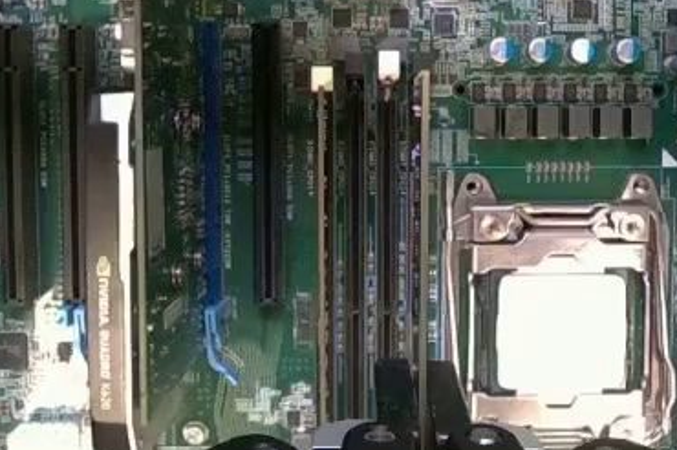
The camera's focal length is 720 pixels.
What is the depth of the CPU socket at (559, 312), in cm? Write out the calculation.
True size ≈ 7.4 cm
Opposite edges: (448, 317), (667, 308)
Size in pixels = √((667 − 448)² + (317 − 308)²) = 219 px
Distance = focal length × true size ÷ size in pixels = 720 × 7.4 ÷ 219 = 24.3 cm
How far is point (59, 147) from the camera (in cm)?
23.3
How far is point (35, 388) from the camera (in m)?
0.239
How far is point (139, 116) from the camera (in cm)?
16.5
